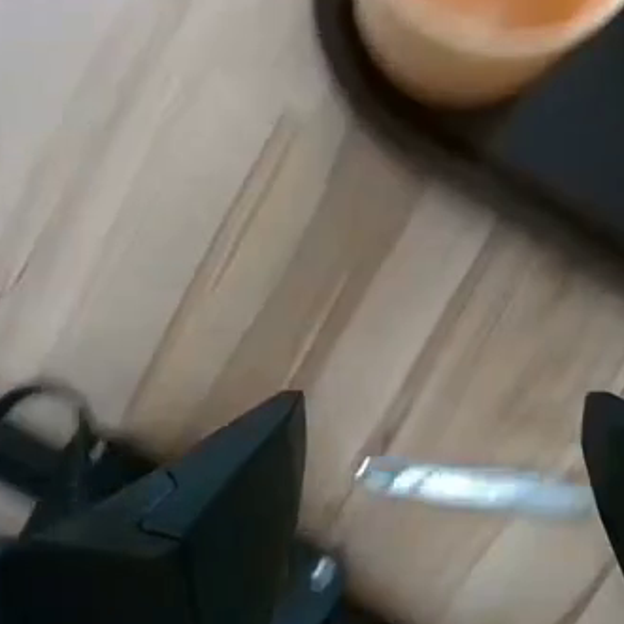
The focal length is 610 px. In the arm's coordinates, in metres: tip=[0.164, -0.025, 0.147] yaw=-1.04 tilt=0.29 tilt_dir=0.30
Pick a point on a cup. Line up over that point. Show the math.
Cup: pixel (425, 21)
Where the gripper would land: (399, 338)
Error right in the picture ≈ 0.001 m
Error up in the picture ≈ 0.095 m
Picture right, in the arm's axes = (cos(yaw), sin(yaw)) = (cos(-1.04), sin(-1.04)) = (0.506, -0.862)
Picture up, in the arm's axes = (-sin(yaw), cos(yaw)) = (0.862, 0.506)
Move = error right · picture right + error up · picture up = 0.001 · (0.506, -0.862) + 0.095 · (0.862, 0.506) = (0.082, 0.047) m
Target = tip + move = (0.164, -0.025) + (0.082, 0.047) = (0.246, 0.022) m
Length of the move = √(0.082² + 0.047²) = 0.095 m
Lined up before moving (within 0.02 m)? 0.095 ≥ 0.02, so no
